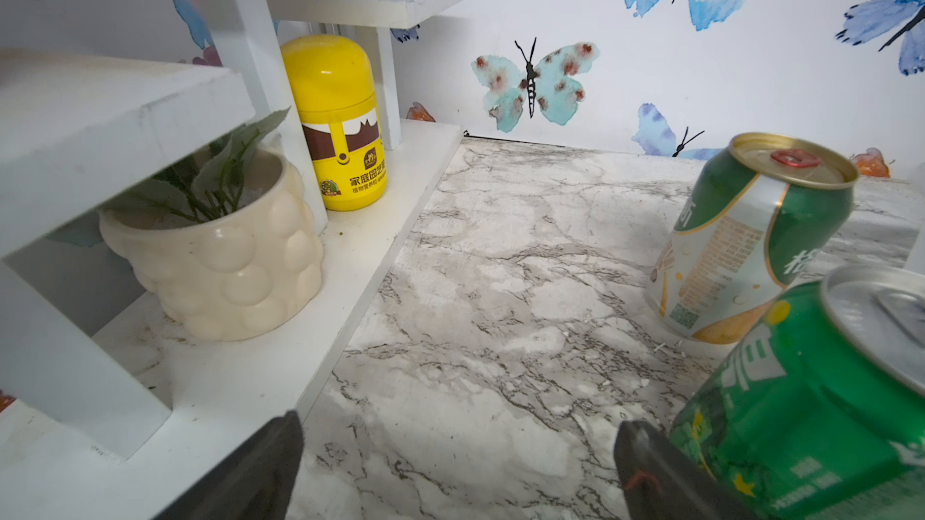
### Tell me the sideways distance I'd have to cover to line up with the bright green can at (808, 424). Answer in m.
Right by 0.110 m

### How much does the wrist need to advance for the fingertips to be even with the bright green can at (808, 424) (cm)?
0.8 cm

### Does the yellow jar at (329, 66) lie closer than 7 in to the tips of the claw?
Nope

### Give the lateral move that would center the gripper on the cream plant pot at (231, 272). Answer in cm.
Left by 11.7 cm

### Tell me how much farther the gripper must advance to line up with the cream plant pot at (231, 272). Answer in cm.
8.9 cm

